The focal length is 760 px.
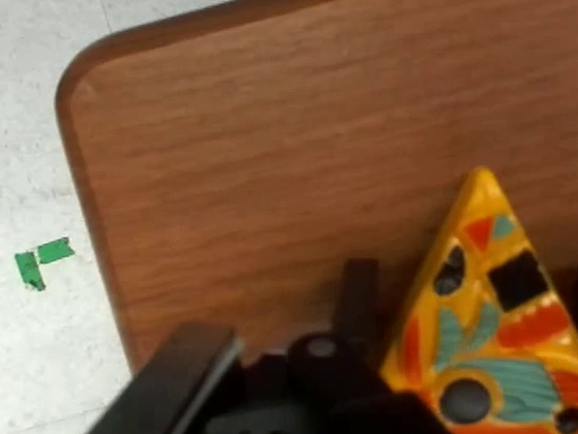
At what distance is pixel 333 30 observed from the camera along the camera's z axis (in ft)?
0.55

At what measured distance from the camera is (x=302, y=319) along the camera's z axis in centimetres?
17.7

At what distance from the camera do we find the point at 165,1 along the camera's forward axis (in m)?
0.93

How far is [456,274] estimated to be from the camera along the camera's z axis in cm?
15.6

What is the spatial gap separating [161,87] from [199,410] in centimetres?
8.8

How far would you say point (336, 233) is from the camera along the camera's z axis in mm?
174

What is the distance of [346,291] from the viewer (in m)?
0.16

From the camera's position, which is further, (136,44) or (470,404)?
(136,44)

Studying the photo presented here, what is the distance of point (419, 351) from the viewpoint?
0.12 m

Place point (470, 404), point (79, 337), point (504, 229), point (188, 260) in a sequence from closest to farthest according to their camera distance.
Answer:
point (470, 404) < point (504, 229) < point (188, 260) < point (79, 337)

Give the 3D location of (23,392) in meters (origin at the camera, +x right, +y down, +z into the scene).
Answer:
(-0.340, 0.226, 1.007)

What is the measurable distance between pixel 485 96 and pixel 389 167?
0.03m

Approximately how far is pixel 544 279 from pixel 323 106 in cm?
6.1

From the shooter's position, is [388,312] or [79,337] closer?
[388,312]

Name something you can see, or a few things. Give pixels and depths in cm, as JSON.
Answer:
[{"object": "slice", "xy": [508, 347], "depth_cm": 15.1}]

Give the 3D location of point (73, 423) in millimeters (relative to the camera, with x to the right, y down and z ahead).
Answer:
(-276, 267, 1006)

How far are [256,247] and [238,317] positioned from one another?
1.7 centimetres

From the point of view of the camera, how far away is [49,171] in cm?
97.3
